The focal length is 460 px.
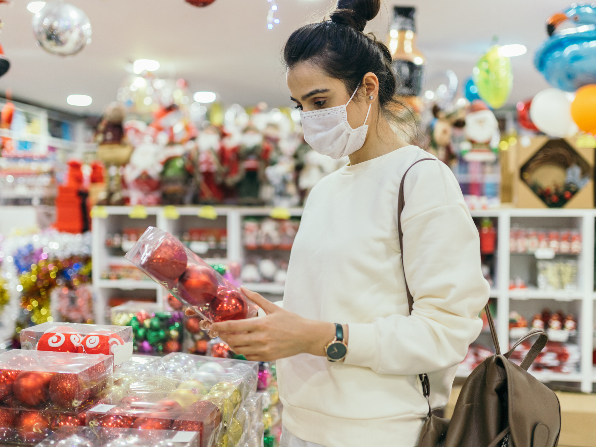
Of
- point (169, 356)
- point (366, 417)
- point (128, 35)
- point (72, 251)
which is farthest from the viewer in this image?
point (128, 35)

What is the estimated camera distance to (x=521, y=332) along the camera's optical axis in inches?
115

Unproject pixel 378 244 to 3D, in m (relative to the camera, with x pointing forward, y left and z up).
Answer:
(0.86, -0.15, -0.04)

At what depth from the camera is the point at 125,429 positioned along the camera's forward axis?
0.77 m

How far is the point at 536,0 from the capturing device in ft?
10.7

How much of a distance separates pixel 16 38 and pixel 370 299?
14.7 feet

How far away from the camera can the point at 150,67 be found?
4.90 meters

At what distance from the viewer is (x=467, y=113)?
11.4 feet

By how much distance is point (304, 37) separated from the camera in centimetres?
93

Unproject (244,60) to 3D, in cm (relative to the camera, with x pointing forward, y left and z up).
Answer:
(474, 55, 167)

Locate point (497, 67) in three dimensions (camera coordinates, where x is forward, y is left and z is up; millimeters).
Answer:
(3392, -1464, 1144)

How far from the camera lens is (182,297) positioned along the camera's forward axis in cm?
91

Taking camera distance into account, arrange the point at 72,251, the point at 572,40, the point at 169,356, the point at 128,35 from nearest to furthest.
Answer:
1. the point at 169,356
2. the point at 572,40
3. the point at 72,251
4. the point at 128,35

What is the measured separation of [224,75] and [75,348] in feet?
15.7

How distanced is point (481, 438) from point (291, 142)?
256 centimetres

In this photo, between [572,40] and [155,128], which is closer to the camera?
[572,40]

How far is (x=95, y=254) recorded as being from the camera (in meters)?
3.31

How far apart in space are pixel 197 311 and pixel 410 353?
16.5 inches

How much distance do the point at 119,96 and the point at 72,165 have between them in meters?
0.98

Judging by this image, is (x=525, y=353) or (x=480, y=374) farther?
(x=525, y=353)

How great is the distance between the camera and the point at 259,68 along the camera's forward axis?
502cm

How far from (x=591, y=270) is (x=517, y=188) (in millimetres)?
641

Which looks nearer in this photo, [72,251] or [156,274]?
[156,274]
